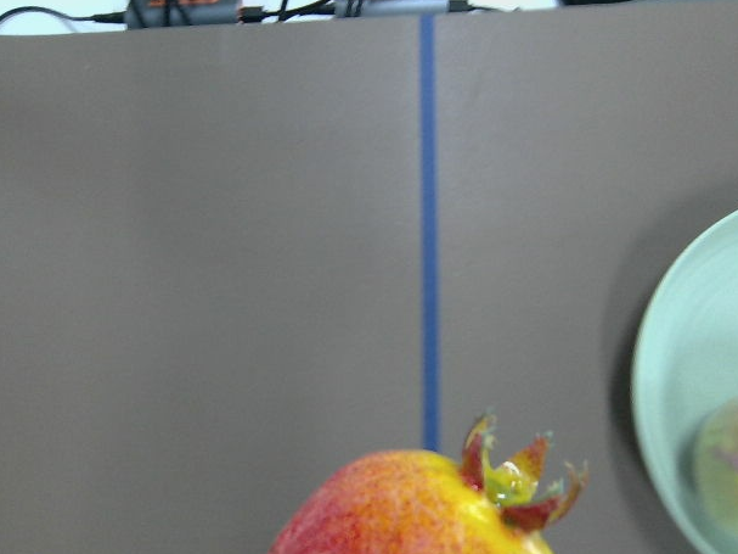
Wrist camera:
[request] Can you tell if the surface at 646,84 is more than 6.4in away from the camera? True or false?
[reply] true
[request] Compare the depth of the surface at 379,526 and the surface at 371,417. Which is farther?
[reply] surface at 371,417
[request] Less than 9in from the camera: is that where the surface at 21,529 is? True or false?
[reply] false
